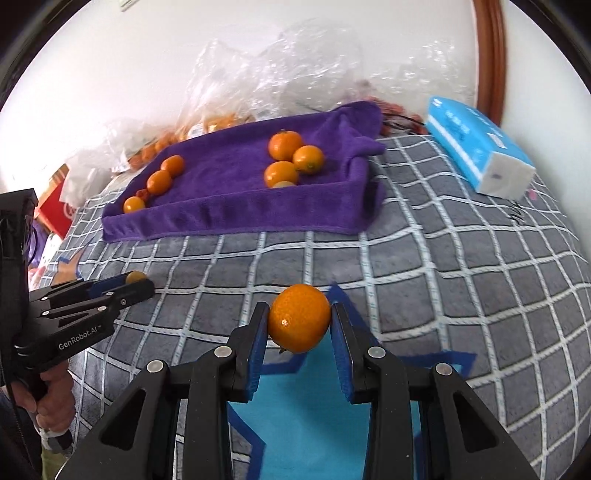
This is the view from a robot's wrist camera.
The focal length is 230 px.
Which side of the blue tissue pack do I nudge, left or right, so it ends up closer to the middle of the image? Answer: right
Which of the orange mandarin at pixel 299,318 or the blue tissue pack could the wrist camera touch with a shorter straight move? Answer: the orange mandarin
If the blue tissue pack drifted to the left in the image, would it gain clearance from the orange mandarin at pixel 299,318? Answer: no
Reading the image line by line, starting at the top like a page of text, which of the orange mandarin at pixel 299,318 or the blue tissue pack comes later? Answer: the orange mandarin
